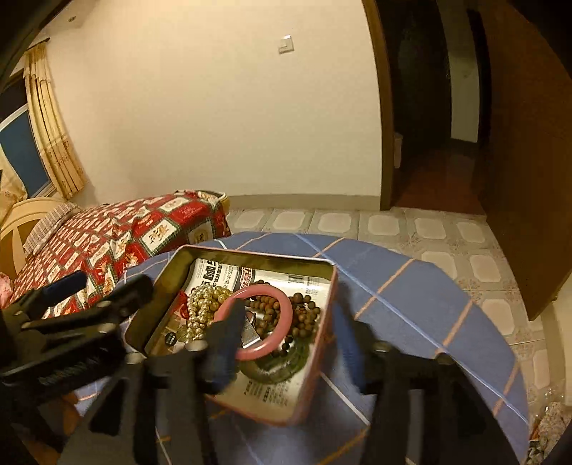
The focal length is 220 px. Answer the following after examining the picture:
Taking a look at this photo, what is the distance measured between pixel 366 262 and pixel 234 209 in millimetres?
1492

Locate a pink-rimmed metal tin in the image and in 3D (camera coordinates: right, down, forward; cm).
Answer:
[168, 283], at (-15.0, 4.6, 24.4)

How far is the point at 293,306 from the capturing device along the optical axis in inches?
7.39

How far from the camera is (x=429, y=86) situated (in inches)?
62.60

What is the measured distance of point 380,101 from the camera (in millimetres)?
850

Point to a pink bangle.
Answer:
(265,349)

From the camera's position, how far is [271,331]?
7.03 inches

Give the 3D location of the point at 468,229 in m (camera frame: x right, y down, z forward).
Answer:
(1.093, -0.101, 1.002)

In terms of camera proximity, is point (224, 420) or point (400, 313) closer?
point (224, 420)

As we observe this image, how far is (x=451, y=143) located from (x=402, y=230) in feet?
6.564

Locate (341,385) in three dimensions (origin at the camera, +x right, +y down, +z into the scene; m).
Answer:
(0.045, 0.118, 0.157)

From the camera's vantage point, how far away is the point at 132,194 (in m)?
1.834

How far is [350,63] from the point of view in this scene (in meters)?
0.757

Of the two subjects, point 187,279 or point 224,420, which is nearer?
point 224,420

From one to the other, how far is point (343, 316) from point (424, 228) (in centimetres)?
125.7

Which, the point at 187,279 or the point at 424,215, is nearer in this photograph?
the point at 187,279

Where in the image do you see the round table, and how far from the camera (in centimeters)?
[411,297], 19.4 centimeters

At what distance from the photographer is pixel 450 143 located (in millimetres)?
1945

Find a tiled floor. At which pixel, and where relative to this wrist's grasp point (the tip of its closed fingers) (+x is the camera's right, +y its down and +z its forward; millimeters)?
(393, 225), offset (603, -154, 1027)

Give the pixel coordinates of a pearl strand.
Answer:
(200, 308)

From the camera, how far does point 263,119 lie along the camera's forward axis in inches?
43.14

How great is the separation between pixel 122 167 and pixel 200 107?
1.195m
